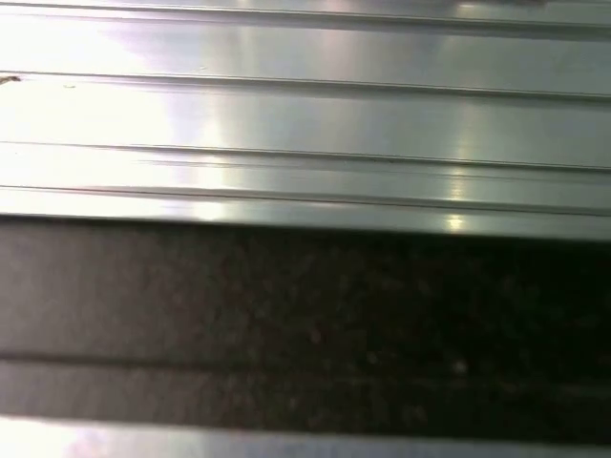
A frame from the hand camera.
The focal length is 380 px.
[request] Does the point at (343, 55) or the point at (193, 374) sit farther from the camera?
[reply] The point at (343, 55).
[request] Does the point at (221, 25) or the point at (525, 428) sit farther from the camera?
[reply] The point at (221, 25).
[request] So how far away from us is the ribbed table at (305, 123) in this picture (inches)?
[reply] 8.2 inches.
